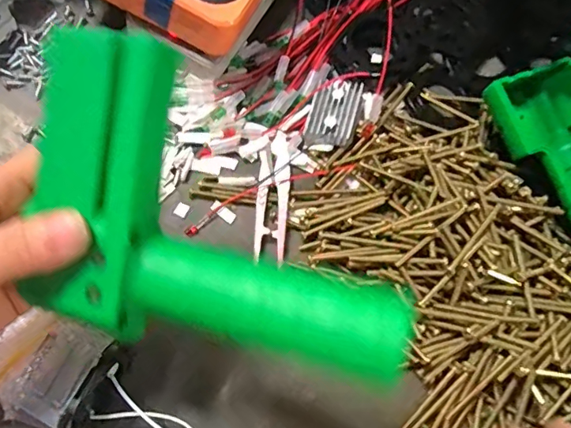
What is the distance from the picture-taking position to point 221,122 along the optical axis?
0.340m

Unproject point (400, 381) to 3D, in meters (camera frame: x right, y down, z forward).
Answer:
(0.069, 0.106, 0.313)

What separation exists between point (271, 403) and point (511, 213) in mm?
190

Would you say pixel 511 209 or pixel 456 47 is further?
pixel 456 47

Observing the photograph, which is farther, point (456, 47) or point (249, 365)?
point (456, 47)

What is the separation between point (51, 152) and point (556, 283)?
312 millimetres

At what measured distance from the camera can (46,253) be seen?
0.161 meters

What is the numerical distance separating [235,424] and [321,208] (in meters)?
0.151

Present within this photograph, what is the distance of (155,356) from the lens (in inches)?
11.08

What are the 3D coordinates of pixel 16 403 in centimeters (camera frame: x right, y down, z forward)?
(-14.6, 10.3, 23.1)

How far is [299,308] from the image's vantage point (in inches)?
6.46

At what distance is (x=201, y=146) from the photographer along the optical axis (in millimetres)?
334

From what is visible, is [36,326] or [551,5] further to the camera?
[551,5]

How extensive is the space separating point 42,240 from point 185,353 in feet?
0.488

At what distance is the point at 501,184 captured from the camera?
336 mm

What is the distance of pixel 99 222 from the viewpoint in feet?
0.562

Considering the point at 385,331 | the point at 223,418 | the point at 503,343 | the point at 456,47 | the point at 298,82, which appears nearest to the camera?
the point at 385,331

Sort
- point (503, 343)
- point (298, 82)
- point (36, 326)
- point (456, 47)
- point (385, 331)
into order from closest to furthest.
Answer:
1. point (385, 331)
2. point (36, 326)
3. point (503, 343)
4. point (298, 82)
5. point (456, 47)

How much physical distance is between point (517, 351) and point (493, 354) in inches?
0.51

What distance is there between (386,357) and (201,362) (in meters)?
0.157

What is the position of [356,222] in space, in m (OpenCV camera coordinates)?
(0.043, 0.007, 0.330)

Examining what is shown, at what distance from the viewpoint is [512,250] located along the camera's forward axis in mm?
333

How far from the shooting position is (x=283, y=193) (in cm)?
33.3
